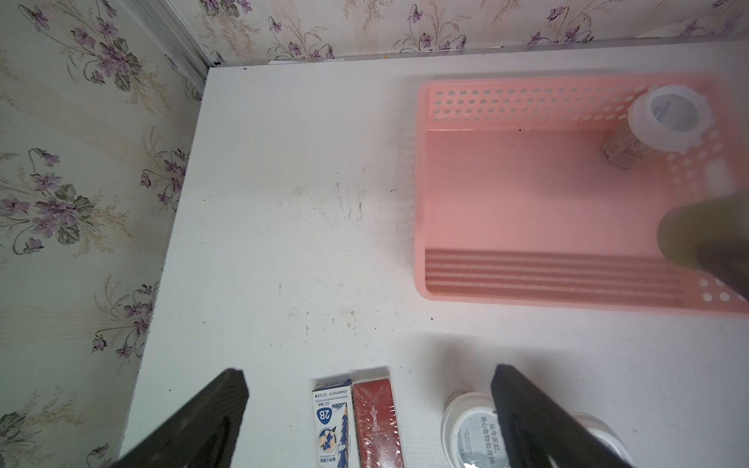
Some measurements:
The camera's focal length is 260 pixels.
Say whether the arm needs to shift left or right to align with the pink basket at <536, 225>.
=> right
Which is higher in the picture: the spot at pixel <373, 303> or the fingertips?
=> the spot at pixel <373, 303>
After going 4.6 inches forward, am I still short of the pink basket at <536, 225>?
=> yes
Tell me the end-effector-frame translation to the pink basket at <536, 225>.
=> 8.8 inches right, 2.5 inches down and 10.0 inches forward
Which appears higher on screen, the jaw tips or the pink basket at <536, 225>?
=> the pink basket at <536, 225>
